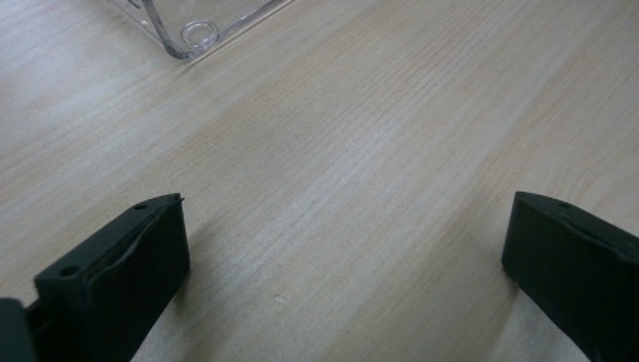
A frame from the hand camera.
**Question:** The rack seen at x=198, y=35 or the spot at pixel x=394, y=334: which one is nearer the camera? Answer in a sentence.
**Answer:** The spot at pixel x=394, y=334 is closer.

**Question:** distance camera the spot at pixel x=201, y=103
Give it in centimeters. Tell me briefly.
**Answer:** Around 13.1cm.

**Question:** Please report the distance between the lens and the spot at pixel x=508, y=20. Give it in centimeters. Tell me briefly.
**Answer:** 15.7cm from the camera.

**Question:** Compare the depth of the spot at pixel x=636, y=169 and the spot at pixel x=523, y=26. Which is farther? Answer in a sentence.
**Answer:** It's the spot at pixel x=523, y=26.

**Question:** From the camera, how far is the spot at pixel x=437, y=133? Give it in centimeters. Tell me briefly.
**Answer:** 12.6cm, roughly.

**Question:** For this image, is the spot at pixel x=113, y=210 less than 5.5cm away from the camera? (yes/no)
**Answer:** no

